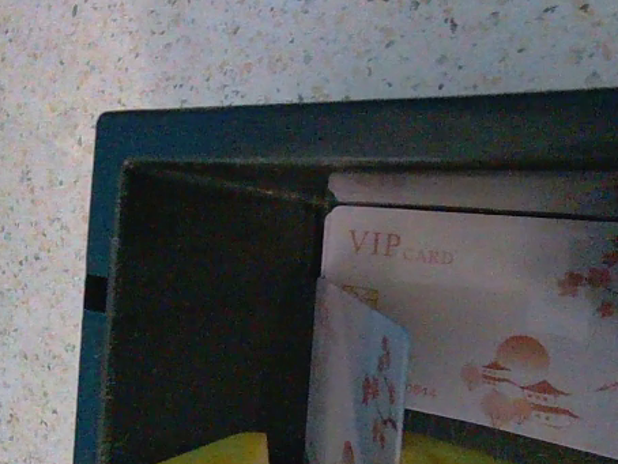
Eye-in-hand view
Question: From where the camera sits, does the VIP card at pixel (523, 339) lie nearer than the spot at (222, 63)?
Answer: Yep

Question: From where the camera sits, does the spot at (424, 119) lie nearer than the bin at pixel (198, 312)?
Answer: Yep

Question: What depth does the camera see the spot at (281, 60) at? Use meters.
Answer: About 0.180 meters

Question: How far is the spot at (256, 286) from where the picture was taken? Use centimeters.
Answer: About 13.8 centimeters

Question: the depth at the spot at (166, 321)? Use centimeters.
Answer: About 11.3 centimeters

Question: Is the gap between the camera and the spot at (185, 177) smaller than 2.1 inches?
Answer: Nope

